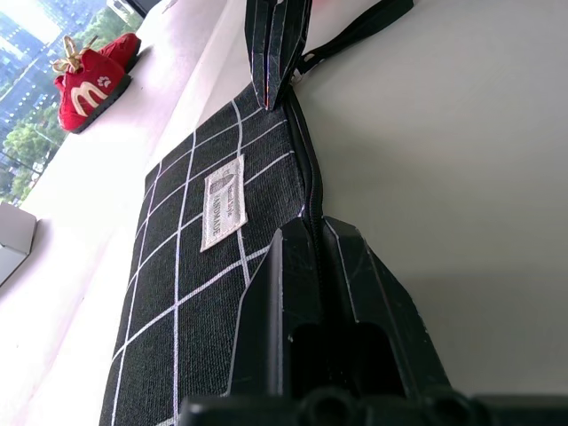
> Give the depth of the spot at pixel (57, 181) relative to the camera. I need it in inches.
21.7 inches
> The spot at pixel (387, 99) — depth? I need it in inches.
5.8 inches
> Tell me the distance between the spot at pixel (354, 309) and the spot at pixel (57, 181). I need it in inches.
24.3 inches
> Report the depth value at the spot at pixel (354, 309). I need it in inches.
2.4 inches
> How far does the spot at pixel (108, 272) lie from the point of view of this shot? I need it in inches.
9.5 inches
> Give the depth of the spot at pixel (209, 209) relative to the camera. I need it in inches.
6.0 inches
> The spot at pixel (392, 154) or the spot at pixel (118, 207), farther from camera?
The spot at pixel (118, 207)
